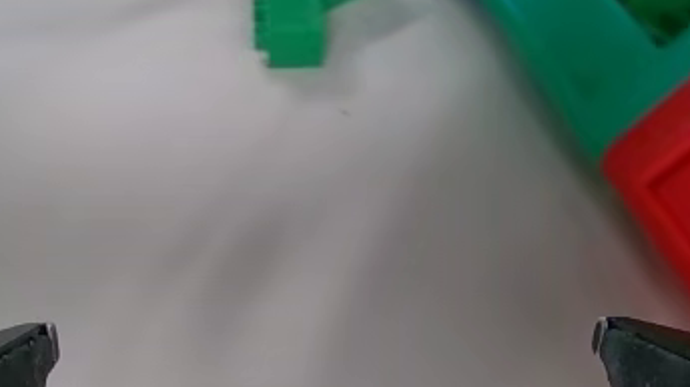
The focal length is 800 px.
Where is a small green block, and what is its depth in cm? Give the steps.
Location: (287, 9)
Opposite edges: (253, 22), (323, 22)
Apparent span = 323 - 253 = 70 px
Physical span ≈ 2.4 cm
Depth = focal length × physical span / apparent span = 800 × 2.4 / 70 = 27.4 cm
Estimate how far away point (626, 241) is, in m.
0.231
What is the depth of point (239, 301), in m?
0.223
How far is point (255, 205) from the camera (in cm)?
24.4
